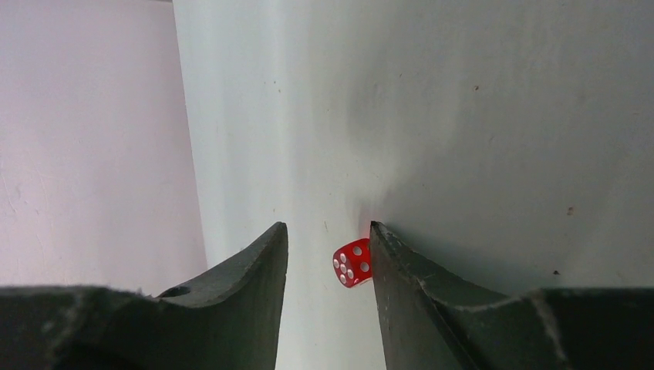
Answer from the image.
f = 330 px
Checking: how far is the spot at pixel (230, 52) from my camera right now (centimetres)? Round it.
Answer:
28 cm
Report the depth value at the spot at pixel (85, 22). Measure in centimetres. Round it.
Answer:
44 cm
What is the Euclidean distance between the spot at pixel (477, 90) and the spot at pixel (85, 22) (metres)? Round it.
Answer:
0.54 m
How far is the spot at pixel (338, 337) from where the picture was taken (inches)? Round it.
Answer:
8 in
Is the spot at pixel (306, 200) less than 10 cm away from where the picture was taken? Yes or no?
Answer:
No
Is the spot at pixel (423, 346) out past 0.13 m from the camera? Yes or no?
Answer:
No
